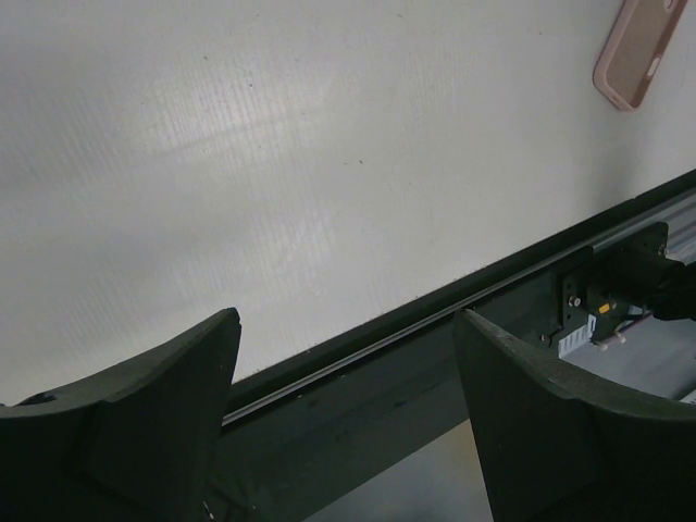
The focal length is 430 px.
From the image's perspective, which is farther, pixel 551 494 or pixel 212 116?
pixel 212 116

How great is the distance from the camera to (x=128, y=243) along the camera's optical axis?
258 mm

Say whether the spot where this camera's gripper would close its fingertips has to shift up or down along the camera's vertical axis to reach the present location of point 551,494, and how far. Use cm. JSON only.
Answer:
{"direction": "down", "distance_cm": 2.5}

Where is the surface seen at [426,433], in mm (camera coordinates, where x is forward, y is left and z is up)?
(435, -78, -169)

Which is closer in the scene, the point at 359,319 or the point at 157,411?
the point at 157,411

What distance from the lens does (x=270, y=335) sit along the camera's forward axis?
12.69 inches

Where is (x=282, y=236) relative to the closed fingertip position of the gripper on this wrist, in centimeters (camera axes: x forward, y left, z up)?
(15.5, 4.7, 3.9)

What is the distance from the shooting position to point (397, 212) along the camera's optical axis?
34.6cm

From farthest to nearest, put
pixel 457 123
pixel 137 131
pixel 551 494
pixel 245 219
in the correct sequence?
1. pixel 457 123
2. pixel 245 219
3. pixel 137 131
4. pixel 551 494

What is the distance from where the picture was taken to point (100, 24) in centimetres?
22.1

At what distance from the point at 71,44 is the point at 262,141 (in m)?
0.111

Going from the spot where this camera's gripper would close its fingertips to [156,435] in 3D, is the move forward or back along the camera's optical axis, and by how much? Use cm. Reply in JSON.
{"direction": "back", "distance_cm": 6.2}

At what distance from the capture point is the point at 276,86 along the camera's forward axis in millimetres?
272

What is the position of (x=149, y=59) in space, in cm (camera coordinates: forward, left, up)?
(23.5, 11.2, 11.6)

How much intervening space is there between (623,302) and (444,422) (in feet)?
0.895

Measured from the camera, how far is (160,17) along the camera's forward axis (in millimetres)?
232

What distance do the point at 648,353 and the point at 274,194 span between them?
0.618 meters

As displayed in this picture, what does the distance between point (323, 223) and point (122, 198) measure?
133mm

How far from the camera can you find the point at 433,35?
1.032 feet

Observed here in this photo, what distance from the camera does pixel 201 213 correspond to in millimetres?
273

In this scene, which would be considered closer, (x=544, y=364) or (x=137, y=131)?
(x=544, y=364)

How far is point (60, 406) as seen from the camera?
2.64 inches

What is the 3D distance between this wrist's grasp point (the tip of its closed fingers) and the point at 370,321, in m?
0.218

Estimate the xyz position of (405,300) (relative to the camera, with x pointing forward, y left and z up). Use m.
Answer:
(0.377, -0.048, -0.029)

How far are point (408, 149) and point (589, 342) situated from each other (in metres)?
0.377

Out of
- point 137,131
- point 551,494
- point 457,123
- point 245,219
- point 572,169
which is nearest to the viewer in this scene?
point 551,494

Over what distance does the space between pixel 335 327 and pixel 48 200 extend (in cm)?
21.1
